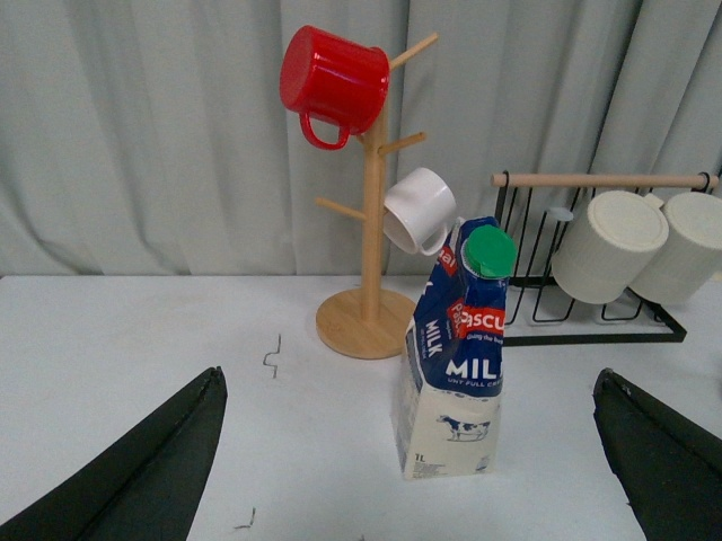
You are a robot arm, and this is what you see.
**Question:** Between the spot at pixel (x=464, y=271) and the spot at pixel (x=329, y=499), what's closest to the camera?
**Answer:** spot at pixel (x=464, y=271)

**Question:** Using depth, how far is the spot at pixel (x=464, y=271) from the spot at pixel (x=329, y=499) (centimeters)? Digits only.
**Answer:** 21.2

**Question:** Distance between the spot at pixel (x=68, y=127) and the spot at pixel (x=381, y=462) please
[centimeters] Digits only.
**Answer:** 46.9

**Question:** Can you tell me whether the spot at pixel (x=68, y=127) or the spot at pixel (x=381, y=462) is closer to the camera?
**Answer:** spot at pixel (x=381, y=462)

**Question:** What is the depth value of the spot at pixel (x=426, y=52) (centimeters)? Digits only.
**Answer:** 44.8

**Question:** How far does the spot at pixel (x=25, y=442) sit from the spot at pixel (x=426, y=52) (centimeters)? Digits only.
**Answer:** 52.0

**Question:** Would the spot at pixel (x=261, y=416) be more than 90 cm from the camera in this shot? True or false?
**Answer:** false

